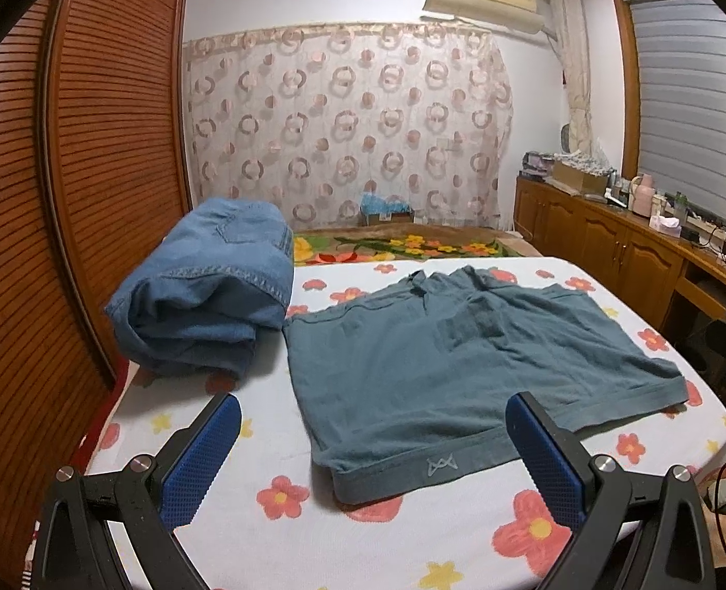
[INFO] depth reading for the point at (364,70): 68 inches
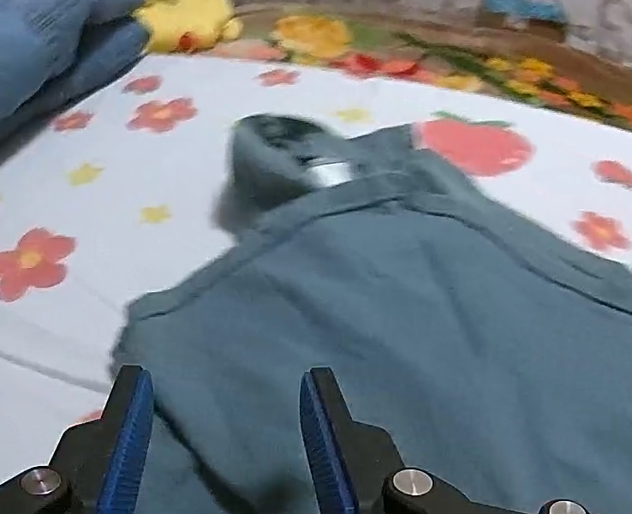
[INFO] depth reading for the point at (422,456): 6 inches
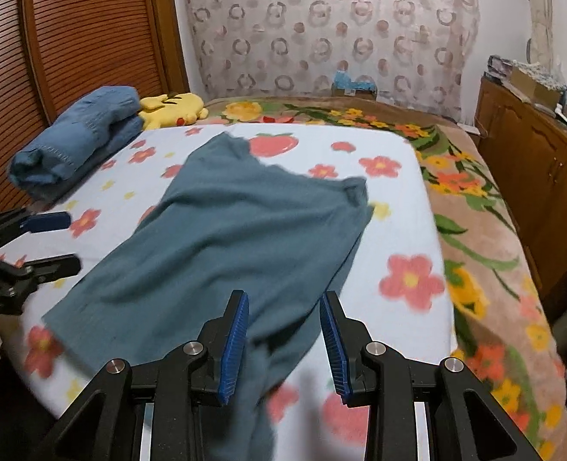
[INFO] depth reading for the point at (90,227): 11 inches
